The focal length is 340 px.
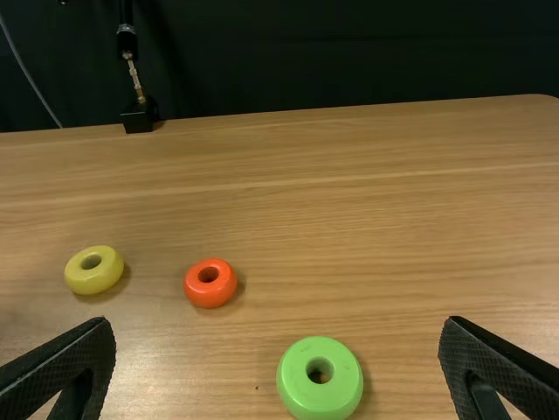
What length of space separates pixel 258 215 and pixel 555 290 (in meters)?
0.266

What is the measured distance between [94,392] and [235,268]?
0.737 feet

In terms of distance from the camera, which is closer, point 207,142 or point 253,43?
point 207,142

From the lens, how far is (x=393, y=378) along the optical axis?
22.1cm

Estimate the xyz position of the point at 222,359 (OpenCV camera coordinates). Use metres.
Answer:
(-0.037, 0.105, 0.240)

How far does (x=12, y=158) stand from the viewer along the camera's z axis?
53.0 cm

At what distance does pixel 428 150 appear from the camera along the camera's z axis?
455 millimetres

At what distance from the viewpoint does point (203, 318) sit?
268 millimetres

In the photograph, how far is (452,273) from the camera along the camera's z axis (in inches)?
11.27

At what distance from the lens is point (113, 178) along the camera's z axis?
457mm

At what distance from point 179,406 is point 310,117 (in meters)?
0.471

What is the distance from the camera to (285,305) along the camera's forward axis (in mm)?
273

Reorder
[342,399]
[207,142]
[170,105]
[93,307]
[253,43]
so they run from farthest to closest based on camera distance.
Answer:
[170,105], [253,43], [207,142], [93,307], [342,399]

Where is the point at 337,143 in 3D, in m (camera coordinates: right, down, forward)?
(0.091, -0.097, 0.488)

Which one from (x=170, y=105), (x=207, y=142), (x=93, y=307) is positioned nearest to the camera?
(x=93, y=307)

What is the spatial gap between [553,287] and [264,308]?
23.1 cm

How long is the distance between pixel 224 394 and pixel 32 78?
763mm

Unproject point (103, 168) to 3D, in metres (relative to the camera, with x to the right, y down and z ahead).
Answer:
(-0.244, -0.062, 0.482)

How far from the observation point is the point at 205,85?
26.56 inches

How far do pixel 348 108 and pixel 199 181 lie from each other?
310mm

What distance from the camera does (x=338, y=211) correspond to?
36.5 centimetres

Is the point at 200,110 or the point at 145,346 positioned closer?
the point at 145,346
